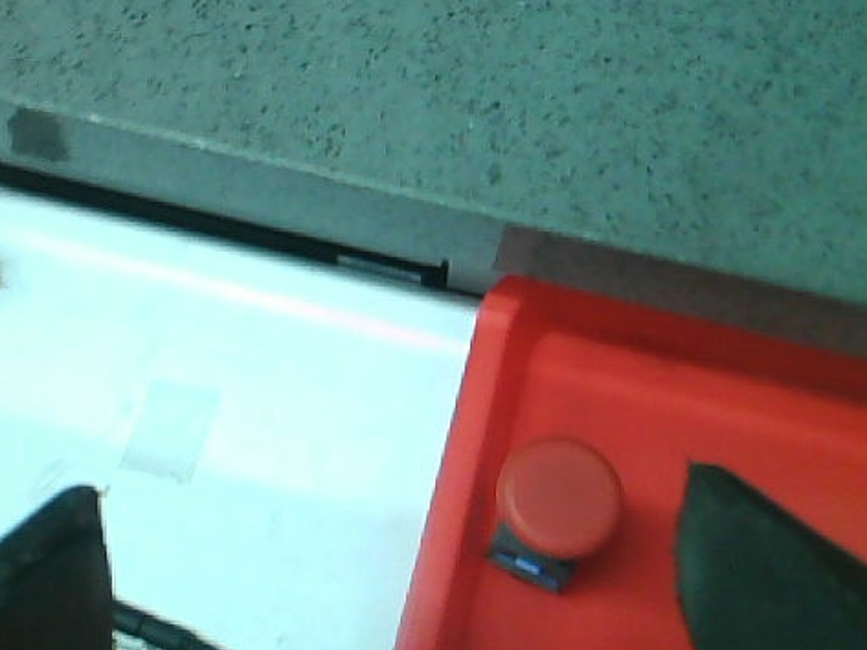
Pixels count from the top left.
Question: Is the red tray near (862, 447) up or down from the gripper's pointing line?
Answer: Down.

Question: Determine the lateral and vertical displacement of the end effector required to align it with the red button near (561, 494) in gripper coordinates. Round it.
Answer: 2 inches right; 3 inches down.

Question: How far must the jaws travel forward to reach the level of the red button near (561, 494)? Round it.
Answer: 6 inches.

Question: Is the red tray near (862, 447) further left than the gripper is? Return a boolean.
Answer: False

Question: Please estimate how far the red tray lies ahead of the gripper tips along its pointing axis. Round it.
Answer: 9 inches.

